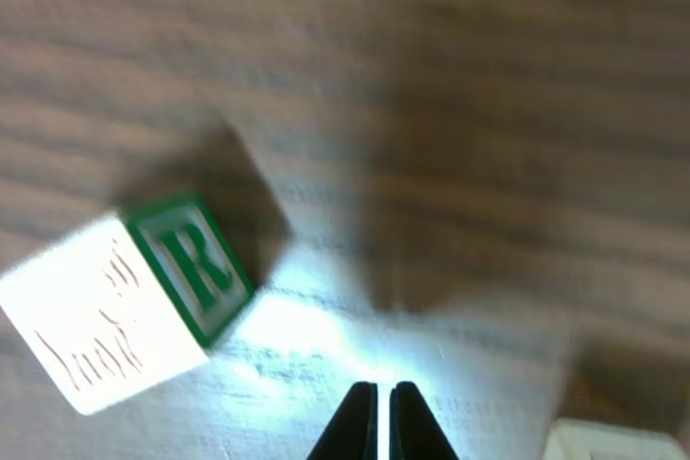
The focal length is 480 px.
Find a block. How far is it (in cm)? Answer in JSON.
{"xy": [125, 299], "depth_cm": 8.3}
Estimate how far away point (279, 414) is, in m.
0.123
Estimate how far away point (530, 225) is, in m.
0.105
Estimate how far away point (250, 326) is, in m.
0.117
